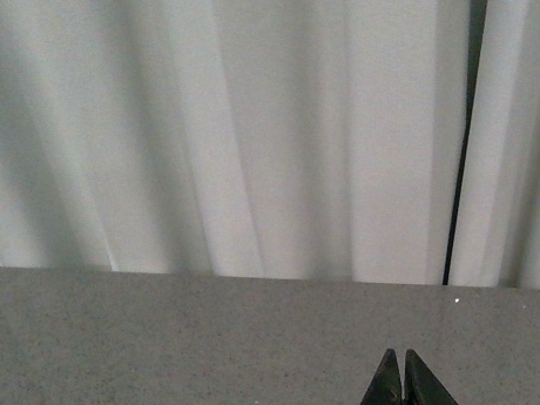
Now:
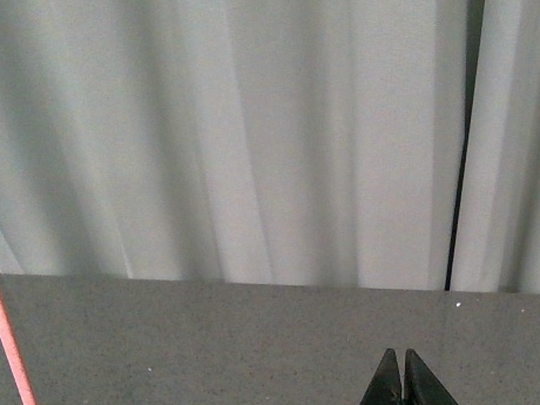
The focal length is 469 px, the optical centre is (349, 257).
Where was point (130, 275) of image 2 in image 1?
[115, 267]
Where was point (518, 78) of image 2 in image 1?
[524, 62]
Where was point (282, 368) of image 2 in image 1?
[272, 369]
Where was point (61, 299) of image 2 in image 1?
[42, 294]
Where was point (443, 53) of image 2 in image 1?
[444, 35]
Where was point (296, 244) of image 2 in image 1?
[288, 237]
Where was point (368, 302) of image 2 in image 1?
[362, 298]
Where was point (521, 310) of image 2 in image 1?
[522, 307]
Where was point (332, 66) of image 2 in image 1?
[326, 48]
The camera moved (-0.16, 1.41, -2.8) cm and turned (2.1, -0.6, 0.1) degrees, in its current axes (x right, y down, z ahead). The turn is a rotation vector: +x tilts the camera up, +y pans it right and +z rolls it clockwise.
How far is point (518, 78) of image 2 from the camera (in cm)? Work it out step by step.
Match in image 1: (524, 62)
Lens distortion: small
Corrected for the turn = (524, 62) rotated by (-2.1, 0.6, -0.1) degrees = (527, 81)
Parallax in x = 527 - 518 = 9 px, too small to triangulate
Estimated depth ≈ 50.1 cm
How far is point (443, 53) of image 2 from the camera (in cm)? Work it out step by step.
Match in image 1: (444, 35)
Lens distortion: small
Corrected for the turn = (444, 35) rotated by (-2.1, 0.6, -0.1) degrees = (447, 55)
Parallax in x = 447 - 443 = 4 px, too small to triangulate
Estimated depth ≈ 49.1 cm
